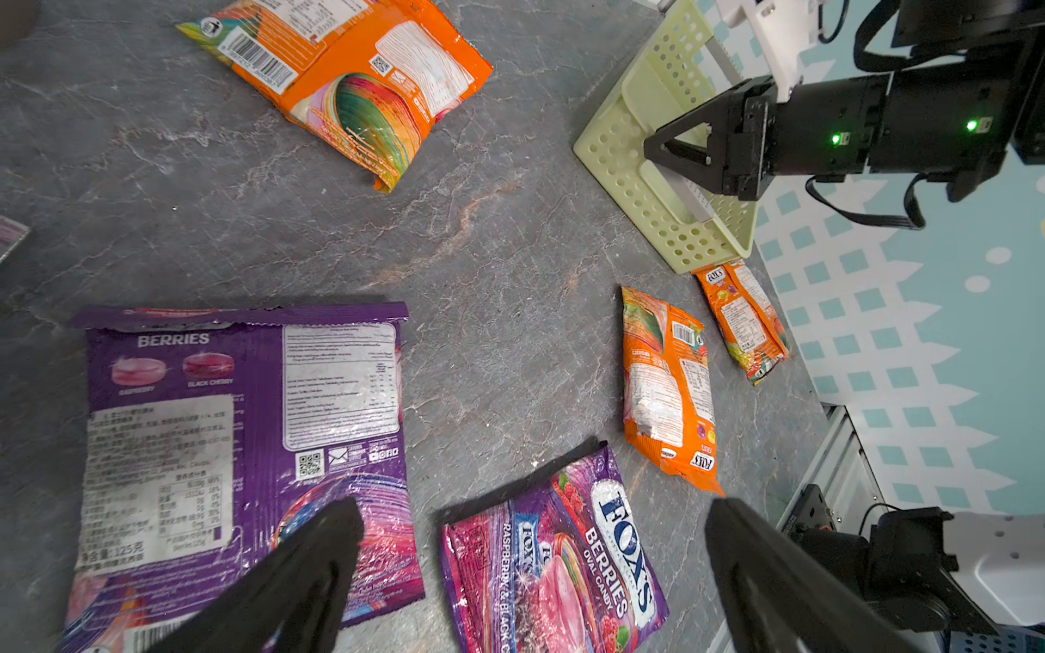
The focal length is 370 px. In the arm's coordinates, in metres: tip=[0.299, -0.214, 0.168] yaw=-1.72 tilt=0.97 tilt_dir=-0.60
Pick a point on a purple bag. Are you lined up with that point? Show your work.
Purple bag: at (226, 423)
Where the gripper would land if lowered straight down: (395, 493)
Gap right in the image ≈ -0.080 m
Gap up in the image ≈ 0.030 m
Image right, in the arm's axes = (cos(yaw), sin(yaw)) = (cos(-1.72), sin(-1.72)) = (-0.149, -0.989)
Image up, in the arm's axes = (-sin(yaw), cos(yaw)) = (0.989, -0.149)
Move = gap right × image right + gap up × image up = -0.080 × (-0.149, -0.989) + 0.030 × (0.989, -0.149) = (0.042, 0.075) m
Target = tip + move = (0.299, -0.214) + (0.042, 0.075) = (0.341, -0.139) m
Distance to move = √(0.042² + 0.075²) = 0.086 m
Lined up (within 0.02 m)? 0.086 ≥ 0.02, so no
